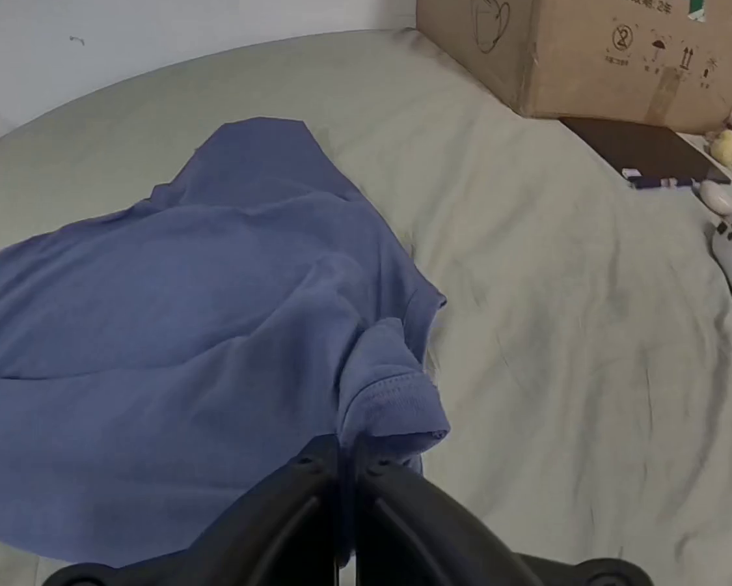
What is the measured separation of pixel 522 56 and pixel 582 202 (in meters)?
0.246

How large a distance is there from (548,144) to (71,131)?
0.846 m

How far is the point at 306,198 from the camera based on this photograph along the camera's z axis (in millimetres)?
303

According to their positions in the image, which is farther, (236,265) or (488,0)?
(488,0)

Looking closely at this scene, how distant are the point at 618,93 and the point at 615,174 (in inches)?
7.71

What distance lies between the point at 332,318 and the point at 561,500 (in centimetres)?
17.1

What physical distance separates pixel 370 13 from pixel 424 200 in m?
0.798

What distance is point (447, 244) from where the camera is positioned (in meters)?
0.291

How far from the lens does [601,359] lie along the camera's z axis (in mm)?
223

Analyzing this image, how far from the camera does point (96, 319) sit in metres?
0.243

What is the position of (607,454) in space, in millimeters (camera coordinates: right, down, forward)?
(149, 99, 183)

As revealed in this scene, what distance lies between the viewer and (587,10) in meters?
0.328

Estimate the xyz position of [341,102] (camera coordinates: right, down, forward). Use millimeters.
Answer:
(-32, -268, 476)

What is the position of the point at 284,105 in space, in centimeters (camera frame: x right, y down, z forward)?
(-11.6, -27.1, 48.1)

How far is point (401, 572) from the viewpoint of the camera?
66mm

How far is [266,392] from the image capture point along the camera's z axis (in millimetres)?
202

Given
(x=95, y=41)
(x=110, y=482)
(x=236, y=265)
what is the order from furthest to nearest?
1. (x=95, y=41)
2. (x=236, y=265)
3. (x=110, y=482)

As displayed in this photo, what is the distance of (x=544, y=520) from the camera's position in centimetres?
16.5

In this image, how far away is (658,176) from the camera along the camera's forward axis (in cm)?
36.4

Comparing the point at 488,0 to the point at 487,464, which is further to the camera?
the point at 488,0

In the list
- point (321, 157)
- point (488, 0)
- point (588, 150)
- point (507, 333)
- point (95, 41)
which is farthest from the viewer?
point (95, 41)

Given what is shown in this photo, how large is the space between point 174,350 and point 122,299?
7.8 centimetres

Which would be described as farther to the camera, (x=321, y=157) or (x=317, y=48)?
(x=317, y=48)
